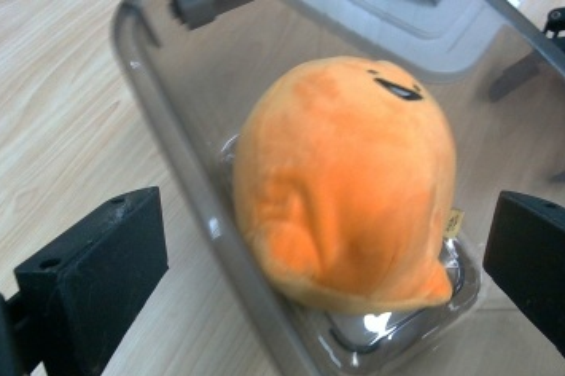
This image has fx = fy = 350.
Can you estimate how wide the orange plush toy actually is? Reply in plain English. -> My estimate is 11.1 centimetres.
